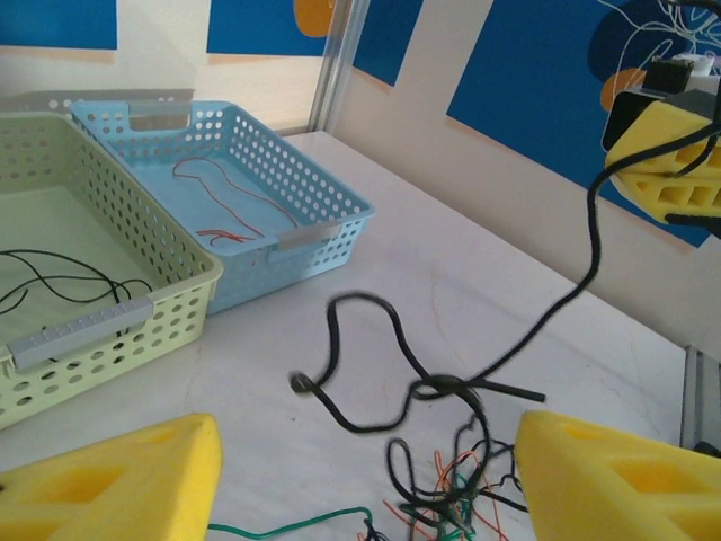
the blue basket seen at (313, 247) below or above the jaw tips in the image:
above
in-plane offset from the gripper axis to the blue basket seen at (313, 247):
left: 5 cm; down: 10 cm
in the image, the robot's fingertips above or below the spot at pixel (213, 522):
above
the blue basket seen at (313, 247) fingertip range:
36 cm
